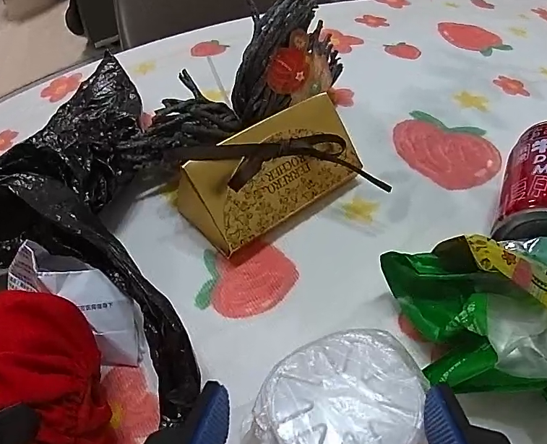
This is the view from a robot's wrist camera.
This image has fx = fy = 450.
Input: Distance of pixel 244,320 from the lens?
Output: 21 cm
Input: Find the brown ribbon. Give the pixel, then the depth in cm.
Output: 246,168, 20 cm
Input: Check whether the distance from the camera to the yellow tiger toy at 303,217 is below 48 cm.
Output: I can't find the yellow tiger toy in this picture.
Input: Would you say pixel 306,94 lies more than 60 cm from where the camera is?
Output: no
